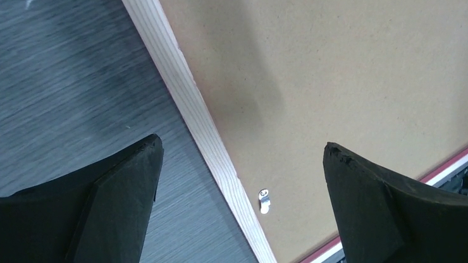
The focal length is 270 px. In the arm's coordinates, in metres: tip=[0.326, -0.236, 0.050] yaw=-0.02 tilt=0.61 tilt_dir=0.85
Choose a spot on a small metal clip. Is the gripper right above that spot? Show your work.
Small metal clip: at (265, 193)
Spot straight below the gripper: (224, 123)
Gap right in the image ≈ 0.032 m
Gap up in the image ≈ -0.069 m
Image right, in the arm's axes = (cos(yaw), sin(yaw)) = (cos(-0.02), sin(-0.02)) = (1.000, -0.020)
Image up, in the arm's axes = (-sin(yaw), cos(yaw)) = (0.020, 1.000)
Move = gap right × image right + gap up × image up = 0.032 × (1.000, -0.020) + (-0.069) × (0.020, 1.000) = (0.031, -0.070) m
Target = tip + move = (0.326, -0.236) + (0.031, -0.070) = (0.357, -0.306) m
Length of the move = √(0.031² + (-0.070)²) = 0.077 m
Lined up (within 0.02 m)? 0.077 ≥ 0.02, so no
